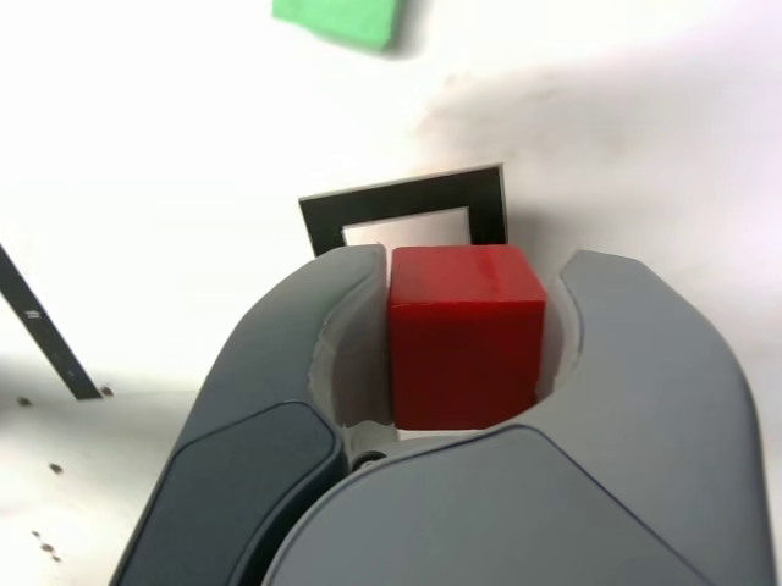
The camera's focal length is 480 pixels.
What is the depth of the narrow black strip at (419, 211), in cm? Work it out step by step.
True size: about 9.6 cm
Edges: (306, 221), (503, 204)
Size in pixels = sqrt((503 - 306)^2 + (221 - 204)^2) = 198 px
Distance = focal length * true size / size in pixels = 480 * 9.6 / 198 = 23.3 cm
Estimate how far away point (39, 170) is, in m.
0.23
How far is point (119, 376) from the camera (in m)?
0.30
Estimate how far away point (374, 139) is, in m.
0.21
